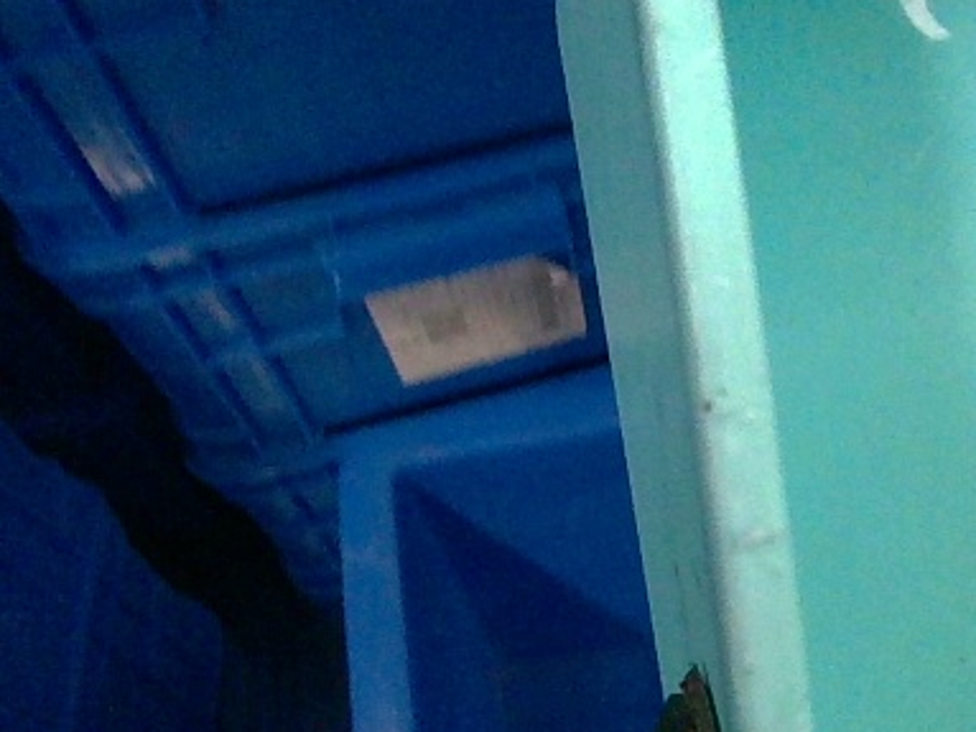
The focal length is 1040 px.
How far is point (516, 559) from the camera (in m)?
0.37
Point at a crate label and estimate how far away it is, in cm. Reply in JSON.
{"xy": [447, 325], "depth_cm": 47.4}
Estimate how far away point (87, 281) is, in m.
0.40
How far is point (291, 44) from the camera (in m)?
0.35
